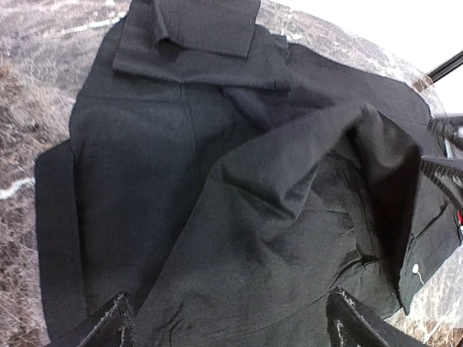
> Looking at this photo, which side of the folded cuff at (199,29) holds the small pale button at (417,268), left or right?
Right
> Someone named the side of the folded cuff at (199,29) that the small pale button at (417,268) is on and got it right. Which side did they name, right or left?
Right
